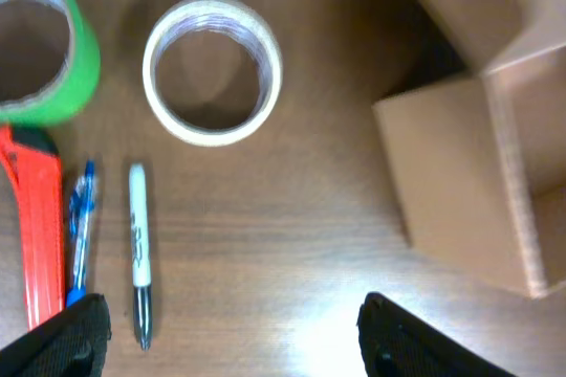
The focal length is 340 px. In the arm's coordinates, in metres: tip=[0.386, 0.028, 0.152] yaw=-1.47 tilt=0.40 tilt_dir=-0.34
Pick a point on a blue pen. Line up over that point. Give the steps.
Blue pen: at (81, 236)
Going straight down, the gripper lands at: (197, 214)
Offset right in the image ≈ -0.081 m
Offset up in the image ≈ -0.013 m
Image right, in the arm's axes = (cos(yaw), sin(yaw)) = (cos(-1.47), sin(-1.47)) = (0.101, -0.995)
Image up, in the arm's axes = (-sin(yaw), cos(yaw)) = (0.995, 0.101)
Move = offset right × image right + offset up × image up = -0.081 × (0.101, -0.995) + (-0.013) × (0.995, 0.101) = (-0.021, 0.079) m
New position = tip + move = (0.386, 0.028) + (-0.021, 0.079) = (0.365, 0.107) m
Length of the move = √((-0.021)² + 0.079²) = 0.082 m
Lined up before the move (within 0.02 m)? 0.082 ≥ 0.02, so no
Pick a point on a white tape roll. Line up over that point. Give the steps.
White tape roll: at (213, 73)
Going straight down, the gripper lands at: (197, 214)
Offset right in the image ≈ 0.011 m
Offset up in the image ≈ 0.102 m
Image right, in the arm's axes = (cos(yaw), sin(yaw)) = (cos(-1.47), sin(-1.47)) = (0.101, -0.995)
Image up, in the arm's axes = (-sin(yaw), cos(yaw)) = (0.995, 0.101)
Move = offset right × image right + offset up × image up = 0.011 × (0.101, -0.995) + 0.102 × (0.995, 0.101) = (0.103, -0.001) m
New position = tip + move = (0.386, 0.028) + (0.103, -0.001) = (0.489, 0.027) m
Length of the move = √(0.103² + (-0.001)²) = 0.103 m
Lined up before the move (within 0.02 m)? 0.103 ≥ 0.02, so no
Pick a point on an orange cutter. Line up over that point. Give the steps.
Orange cutter: at (33, 230)
Going straight down, the gripper lands at: (197, 214)
Offset right in the image ≈ -0.108 m
Offset up in the image ≈ -0.007 m
Image right, in the arm's axes = (cos(yaw), sin(yaw)) = (cos(-1.47), sin(-1.47)) = (0.101, -0.995)
Image up, in the arm's axes = (-sin(yaw), cos(yaw)) = (0.995, 0.101)
Move = offset right × image right + offset up × image up = -0.108 × (0.101, -0.995) + (-0.007) × (0.995, 0.101) = (-0.018, 0.107) m
New position = tip + move = (0.386, 0.028) + (-0.018, 0.107) = (0.368, 0.135) m
Length of the move = √((-0.018)² + 0.107²) = 0.109 m
Lined up before the move (within 0.02 m)? 0.109 ≥ 0.02, so no
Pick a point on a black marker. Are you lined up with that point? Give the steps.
Black marker: at (139, 251)
Going straight down, the gripper lands at: (197, 214)
Offset right in the image ≈ -0.041 m
Offset up in the image ≈ -0.024 m
Image right, in the arm's axes = (cos(yaw), sin(yaw)) = (cos(-1.47), sin(-1.47)) = (0.101, -0.995)
Image up, in the arm's axes = (-sin(yaw), cos(yaw)) = (0.995, 0.101)
Move = offset right × image right + offset up × image up = -0.041 × (0.101, -0.995) + (-0.024) × (0.995, 0.101) = (-0.028, 0.038) m
New position = tip + move = (0.386, 0.028) + (-0.028, 0.038) = (0.358, 0.066) m
Length of the move = √((-0.028)² + 0.038²) = 0.047 m
Lined up (within 0.02 m)? 0.047 ≥ 0.02, so no
